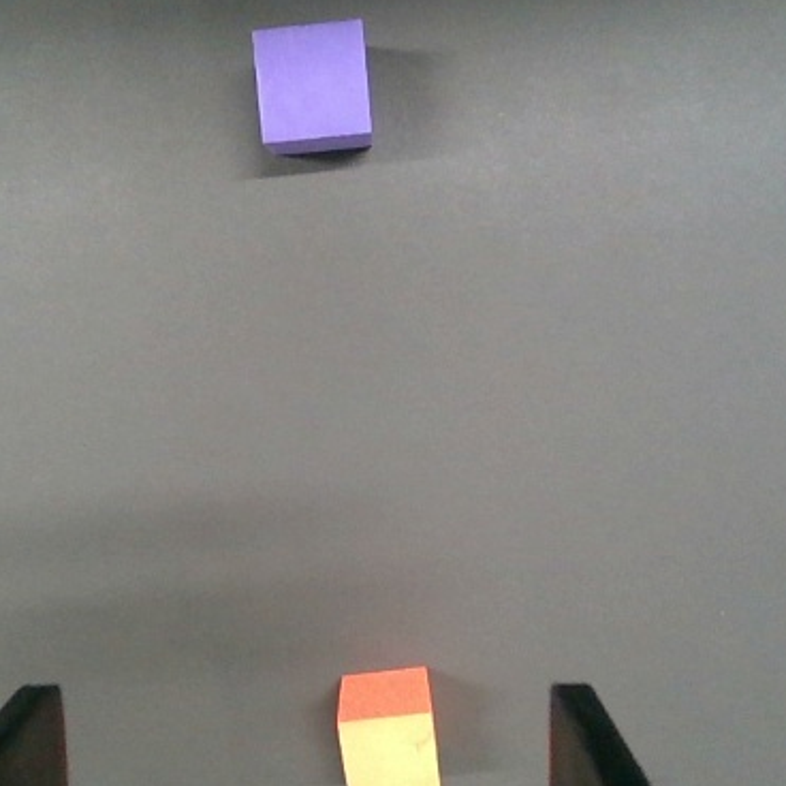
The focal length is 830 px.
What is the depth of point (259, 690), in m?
0.58
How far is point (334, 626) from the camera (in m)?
0.57
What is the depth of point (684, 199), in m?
0.51
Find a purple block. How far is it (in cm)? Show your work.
Location: (312, 82)
Opposite edges: (258, 95), (370, 84)
Size in pixels = √((370 − 258)² + (95 − 84)²) = 113 px
Physical size ≈ 6.2 cm
Depth = focal length × physical size ÷ size in pixels = 830 × 6.2 ÷ 113 = 45.5 cm
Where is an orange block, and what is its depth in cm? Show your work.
Location: (389, 735)
Opposite edges: (337, 743), (437, 733)
Size in pixels = √((437 − 337)² + (743 − 733)²) = 100 px
Physical size ≈ 6.5 cm
Depth = focal length × physical size ÷ size in pixels = 830 × 6.5 ÷ 100 = 54.0 cm
